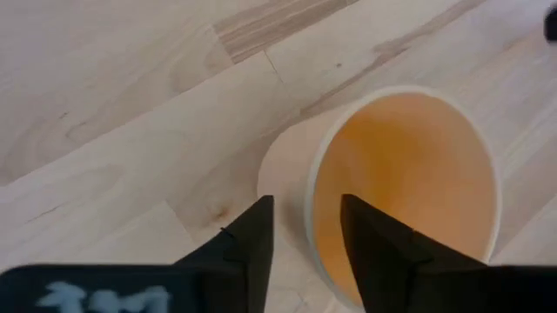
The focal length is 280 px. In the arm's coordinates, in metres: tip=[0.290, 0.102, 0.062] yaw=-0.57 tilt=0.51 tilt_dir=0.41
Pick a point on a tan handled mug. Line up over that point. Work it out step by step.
Tan handled mug: at (393, 150)
Spot straight below the gripper: (263, 194)
Error right in the picture ≈ 0.057 m
Error up in the picture ≈ 0.024 m
Picture right, in the arm's axes = (cos(yaw), sin(yaw)) = (cos(-0.57), sin(-0.57)) = (0.842, -0.540)
Picture up, in the arm's axes = (-sin(yaw), cos(yaw)) = (0.540, 0.842)
Move = error right · picture right + error up · picture up = 0.057 · (0.842, -0.540) + 0.024 · (0.540, 0.842) = (0.061, -0.011) m
Goal = tip + move = (0.290, 0.102) + (0.061, -0.011) = (0.351, 0.091) m
Length of the move = √(0.061² + (-0.011)²) = 0.062 m
Lined up before the move (within 0.02 m)? 0.062 ≥ 0.02, so no
